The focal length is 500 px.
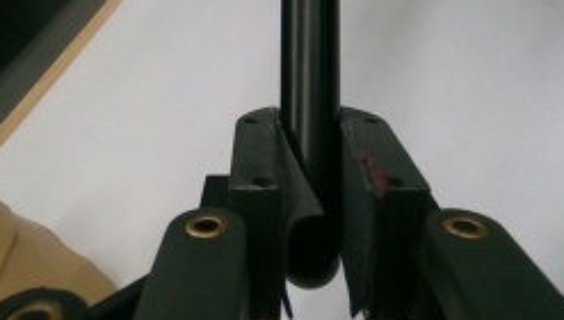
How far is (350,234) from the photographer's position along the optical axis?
89 millimetres

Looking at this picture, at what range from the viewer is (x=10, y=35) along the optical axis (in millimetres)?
1560

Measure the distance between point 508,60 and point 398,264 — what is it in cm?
14.3

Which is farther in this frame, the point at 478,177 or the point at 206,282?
the point at 478,177

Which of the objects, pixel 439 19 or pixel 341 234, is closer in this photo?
pixel 341 234

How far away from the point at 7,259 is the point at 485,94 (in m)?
0.185

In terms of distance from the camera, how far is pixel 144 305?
57mm

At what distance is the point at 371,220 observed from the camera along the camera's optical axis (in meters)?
0.078

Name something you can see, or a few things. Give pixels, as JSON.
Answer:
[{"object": "handle", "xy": [307, 24]}]

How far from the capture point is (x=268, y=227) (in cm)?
7.7

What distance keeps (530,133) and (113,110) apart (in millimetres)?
255

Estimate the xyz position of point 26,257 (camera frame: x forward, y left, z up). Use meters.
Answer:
(0.184, 0.096, -0.036)

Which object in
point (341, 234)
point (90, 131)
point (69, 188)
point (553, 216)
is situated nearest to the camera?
point (341, 234)

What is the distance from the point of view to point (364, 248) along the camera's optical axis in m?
0.081

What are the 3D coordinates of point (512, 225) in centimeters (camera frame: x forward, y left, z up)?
(15.5, -7.0, -2.0)

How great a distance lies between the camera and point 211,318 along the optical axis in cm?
5.6

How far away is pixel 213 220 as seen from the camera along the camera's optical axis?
72mm

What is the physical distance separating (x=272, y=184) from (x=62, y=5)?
1.824 m
